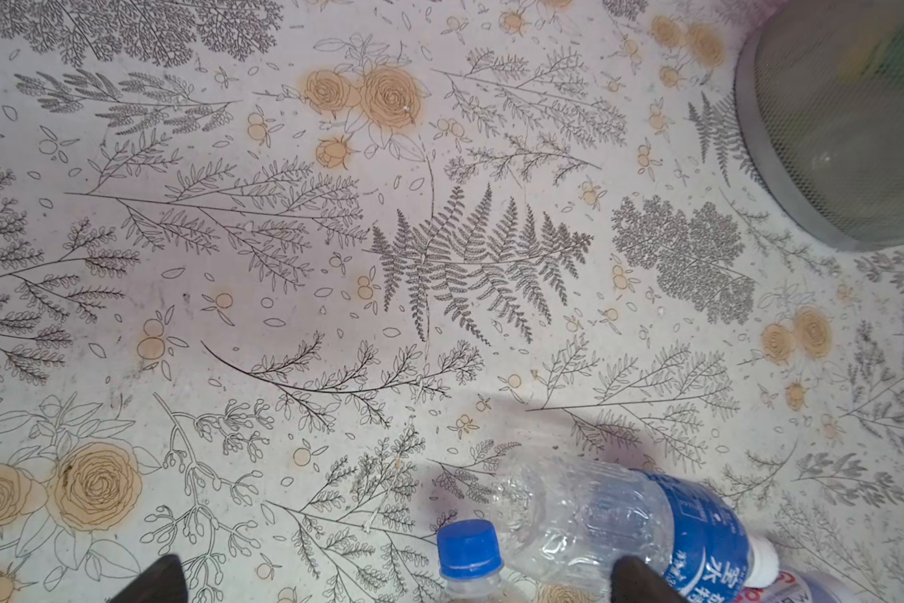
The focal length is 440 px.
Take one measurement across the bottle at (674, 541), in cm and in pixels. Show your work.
True span ≈ 15.9 cm
Edge pixels: (489, 510), (776, 558)
Span in the image = √((776 − 489)² + (558 − 510)²) = 291 px
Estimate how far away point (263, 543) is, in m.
0.22
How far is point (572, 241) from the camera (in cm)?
29.8
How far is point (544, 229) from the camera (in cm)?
29.4
